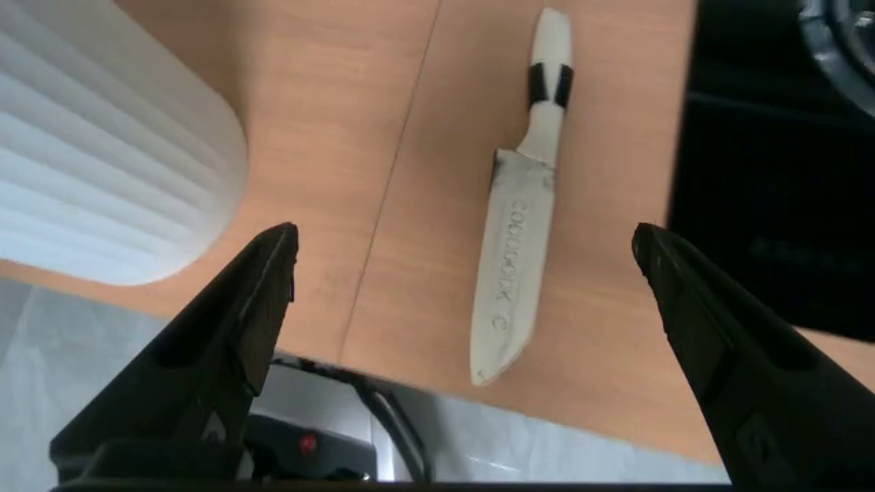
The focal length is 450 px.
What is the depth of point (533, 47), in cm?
35.4
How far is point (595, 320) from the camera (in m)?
0.301
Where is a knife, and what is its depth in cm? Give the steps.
Pixel: (524, 171)
Endpoints: (489, 193), (553, 202)
Size in the image = √((553 - 489)² + (202 - 193)²) = 65 px
Real size ≈ 4.5 cm
Distance from the camera = focal length · real size / size in the image = 450 · 4.5 / 65 = 31.2 cm
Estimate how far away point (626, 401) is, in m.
0.287
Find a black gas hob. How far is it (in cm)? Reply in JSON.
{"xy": [773, 198], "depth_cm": 31.3}
